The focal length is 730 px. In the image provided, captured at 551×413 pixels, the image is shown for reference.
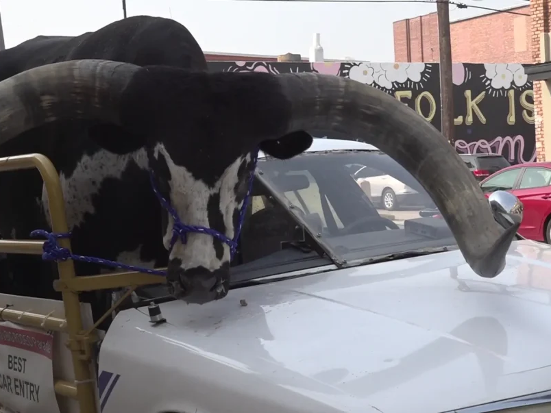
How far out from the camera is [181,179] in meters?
3.35

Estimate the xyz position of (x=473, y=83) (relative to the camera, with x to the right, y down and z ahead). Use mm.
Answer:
(8442, -5220, 31172)

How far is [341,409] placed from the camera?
2023 millimetres

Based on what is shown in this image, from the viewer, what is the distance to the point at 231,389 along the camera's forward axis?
7.68ft

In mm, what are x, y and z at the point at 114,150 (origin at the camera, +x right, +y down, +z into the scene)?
(-847, -295, 3844)

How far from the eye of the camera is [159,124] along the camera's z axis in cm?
345

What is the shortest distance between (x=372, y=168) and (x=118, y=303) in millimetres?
1943

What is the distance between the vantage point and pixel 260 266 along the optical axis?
3.54 meters

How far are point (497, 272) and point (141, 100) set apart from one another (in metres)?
1.80

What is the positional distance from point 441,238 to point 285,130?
107 centimetres

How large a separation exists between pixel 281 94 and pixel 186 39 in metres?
1.06

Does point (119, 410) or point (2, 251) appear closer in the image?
point (119, 410)

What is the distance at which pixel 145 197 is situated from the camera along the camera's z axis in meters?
4.17

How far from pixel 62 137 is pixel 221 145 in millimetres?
1571

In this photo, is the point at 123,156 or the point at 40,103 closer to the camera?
the point at 40,103

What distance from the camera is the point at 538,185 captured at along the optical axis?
45.2 feet

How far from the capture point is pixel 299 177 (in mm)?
4051

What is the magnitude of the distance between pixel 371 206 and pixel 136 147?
133 cm

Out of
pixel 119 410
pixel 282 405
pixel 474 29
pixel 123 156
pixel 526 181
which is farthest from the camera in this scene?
pixel 474 29

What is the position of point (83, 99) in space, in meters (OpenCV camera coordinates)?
(-0.93, -0.52, 3.56)

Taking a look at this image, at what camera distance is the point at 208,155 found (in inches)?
131

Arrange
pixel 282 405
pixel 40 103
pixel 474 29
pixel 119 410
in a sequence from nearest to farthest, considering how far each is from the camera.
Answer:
pixel 282 405, pixel 119 410, pixel 40 103, pixel 474 29

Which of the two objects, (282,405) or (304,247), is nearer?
(282,405)
